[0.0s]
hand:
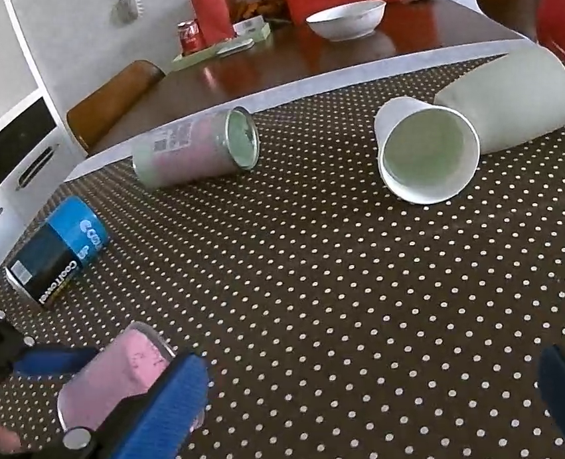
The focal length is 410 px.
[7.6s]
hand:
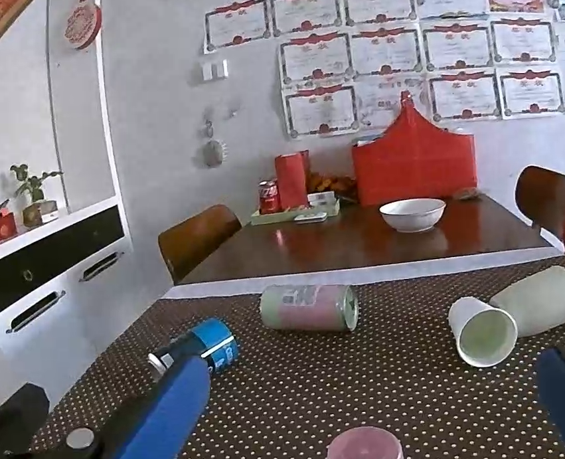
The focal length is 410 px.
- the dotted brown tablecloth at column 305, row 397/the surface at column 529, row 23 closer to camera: the dotted brown tablecloth at column 305, row 397
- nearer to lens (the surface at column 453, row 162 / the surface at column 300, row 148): the surface at column 453, row 162
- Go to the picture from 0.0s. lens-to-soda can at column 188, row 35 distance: 116.8 cm
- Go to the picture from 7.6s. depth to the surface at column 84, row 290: 153.3 cm
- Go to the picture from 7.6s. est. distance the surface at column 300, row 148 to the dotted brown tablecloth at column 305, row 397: 126.2 cm
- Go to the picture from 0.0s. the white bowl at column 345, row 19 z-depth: 73.3 cm
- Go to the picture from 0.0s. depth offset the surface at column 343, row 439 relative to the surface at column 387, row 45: -48.3 cm
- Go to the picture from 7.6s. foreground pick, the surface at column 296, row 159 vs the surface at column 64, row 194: the surface at column 296, row 159
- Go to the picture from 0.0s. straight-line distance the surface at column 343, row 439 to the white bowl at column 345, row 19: 76.3 cm
